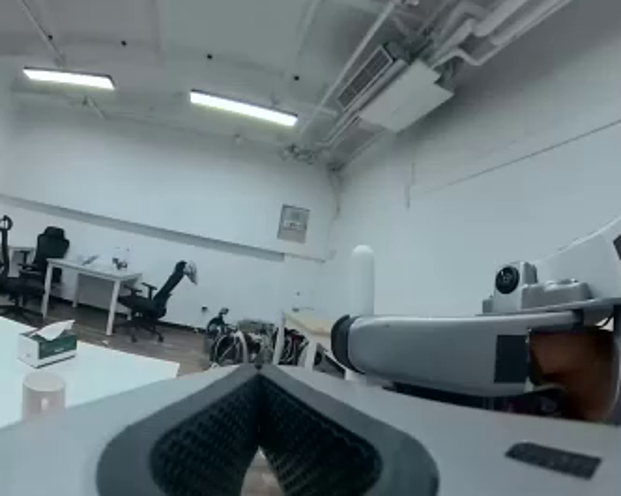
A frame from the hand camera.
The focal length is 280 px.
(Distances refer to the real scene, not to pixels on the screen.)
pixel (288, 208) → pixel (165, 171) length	197 cm
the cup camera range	32 cm
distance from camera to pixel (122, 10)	188 cm
